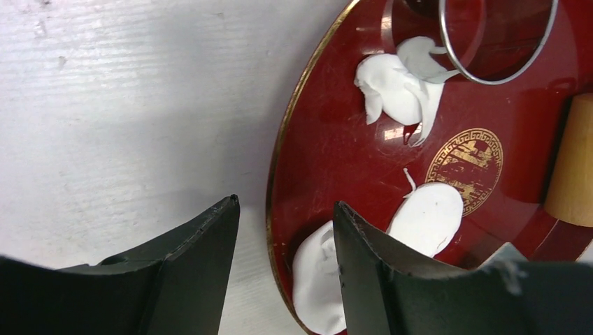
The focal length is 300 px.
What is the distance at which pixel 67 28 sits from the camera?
4.76 inches

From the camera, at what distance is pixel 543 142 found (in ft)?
0.755

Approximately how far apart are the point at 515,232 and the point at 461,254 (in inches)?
2.42

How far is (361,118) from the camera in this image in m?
0.173

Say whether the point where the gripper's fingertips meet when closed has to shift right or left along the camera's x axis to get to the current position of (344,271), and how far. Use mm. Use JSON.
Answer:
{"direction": "right", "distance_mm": 23}

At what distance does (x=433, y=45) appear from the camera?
0.160 m

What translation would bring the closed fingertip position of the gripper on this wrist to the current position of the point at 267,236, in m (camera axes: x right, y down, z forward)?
(-0.010, 0.019, 0.019)

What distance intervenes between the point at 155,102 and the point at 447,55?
144 millimetres

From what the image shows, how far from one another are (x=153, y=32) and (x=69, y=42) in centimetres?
3.3

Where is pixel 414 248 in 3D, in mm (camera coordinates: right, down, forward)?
(85, 54, 213)

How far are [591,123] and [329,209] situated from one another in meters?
0.200

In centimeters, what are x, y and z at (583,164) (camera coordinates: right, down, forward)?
(21.3, -0.5, 22.1)

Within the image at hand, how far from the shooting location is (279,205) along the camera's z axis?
17.0 centimetres

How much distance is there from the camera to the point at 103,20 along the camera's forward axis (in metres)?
0.124

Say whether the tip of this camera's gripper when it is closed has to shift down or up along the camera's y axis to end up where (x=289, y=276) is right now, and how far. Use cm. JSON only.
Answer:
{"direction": "down", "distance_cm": 4.6}

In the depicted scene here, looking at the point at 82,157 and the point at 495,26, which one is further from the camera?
the point at 495,26

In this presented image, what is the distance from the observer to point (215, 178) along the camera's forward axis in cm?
16.3

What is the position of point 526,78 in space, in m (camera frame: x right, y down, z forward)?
(0.157, -0.063, 0.203)

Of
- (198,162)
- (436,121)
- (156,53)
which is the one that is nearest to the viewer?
(156,53)

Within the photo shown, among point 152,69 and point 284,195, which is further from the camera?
point 284,195

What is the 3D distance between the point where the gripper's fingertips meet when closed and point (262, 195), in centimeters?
2.9

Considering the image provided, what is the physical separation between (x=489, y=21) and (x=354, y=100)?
0.091 m

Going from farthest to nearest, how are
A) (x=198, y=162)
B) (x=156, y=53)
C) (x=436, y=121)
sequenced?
(x=436, y=121), (x=198, y=162), (x=156, y=53)

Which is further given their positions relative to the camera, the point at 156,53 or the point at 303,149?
the point at 303,149

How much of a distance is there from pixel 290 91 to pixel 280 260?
0.317ft

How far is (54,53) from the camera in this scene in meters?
0.122

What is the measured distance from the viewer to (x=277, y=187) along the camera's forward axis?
16.4cm
